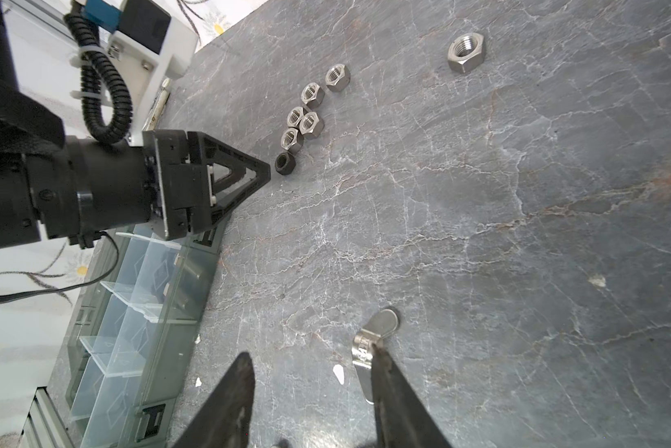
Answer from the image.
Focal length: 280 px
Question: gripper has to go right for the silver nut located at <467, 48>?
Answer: Yes.

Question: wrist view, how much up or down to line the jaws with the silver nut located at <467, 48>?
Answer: Up by 9.5 centimeters.

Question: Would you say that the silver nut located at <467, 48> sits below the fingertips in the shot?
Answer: No.

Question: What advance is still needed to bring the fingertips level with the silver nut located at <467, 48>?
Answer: Approx. 18.4 centimeters.

